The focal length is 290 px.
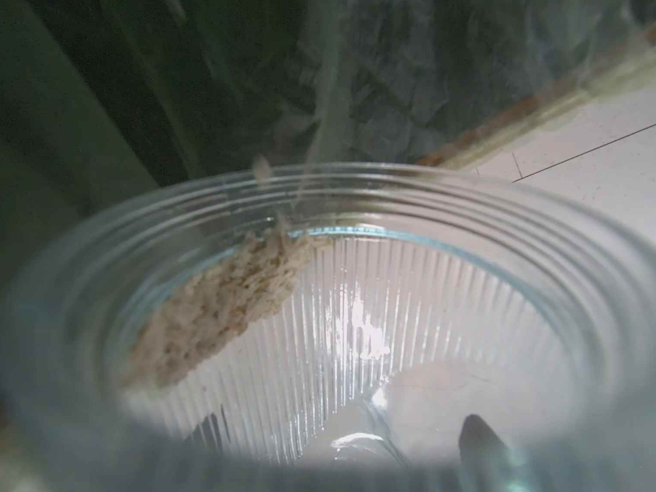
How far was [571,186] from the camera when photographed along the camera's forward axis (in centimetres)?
29.8

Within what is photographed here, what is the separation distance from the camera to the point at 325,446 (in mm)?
75

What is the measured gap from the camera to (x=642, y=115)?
243 mm

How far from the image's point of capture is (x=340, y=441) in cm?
16.3

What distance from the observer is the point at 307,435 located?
133 millimetres

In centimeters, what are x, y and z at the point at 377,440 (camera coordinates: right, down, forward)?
(2.6, 9.6, 15.0)

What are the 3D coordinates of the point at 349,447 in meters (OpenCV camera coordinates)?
(0.016, 0.134, 0.204)

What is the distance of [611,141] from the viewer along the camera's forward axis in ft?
0.864

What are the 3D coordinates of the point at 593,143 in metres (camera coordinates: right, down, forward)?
(0.257, -0.092, 0.272)

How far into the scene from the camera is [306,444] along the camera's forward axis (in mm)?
133

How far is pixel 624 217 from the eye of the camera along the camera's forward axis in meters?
0.278

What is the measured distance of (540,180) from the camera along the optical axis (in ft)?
1.029

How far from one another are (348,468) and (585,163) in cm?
35.4
